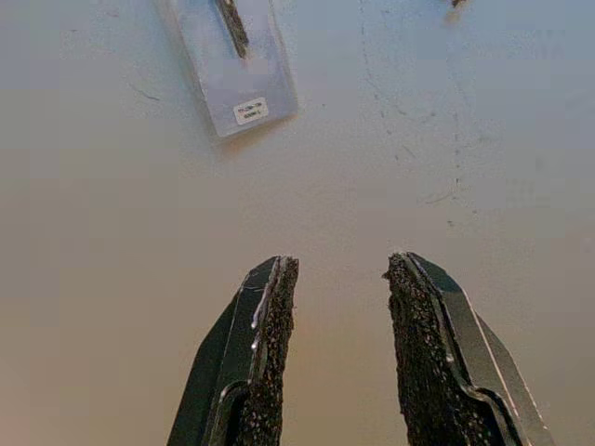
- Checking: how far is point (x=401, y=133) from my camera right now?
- 23.3 centimetres.
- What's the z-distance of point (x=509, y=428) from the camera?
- 6.0 centimetres.
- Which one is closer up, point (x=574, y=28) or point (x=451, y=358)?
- Point (x=451, y=358).
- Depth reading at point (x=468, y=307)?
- 7.9 centimetres.
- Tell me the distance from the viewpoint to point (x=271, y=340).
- 8.5 centimetres.
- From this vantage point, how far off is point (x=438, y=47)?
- 22.2 centimetres.
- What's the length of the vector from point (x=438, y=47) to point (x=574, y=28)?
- 9.0 centimetres.
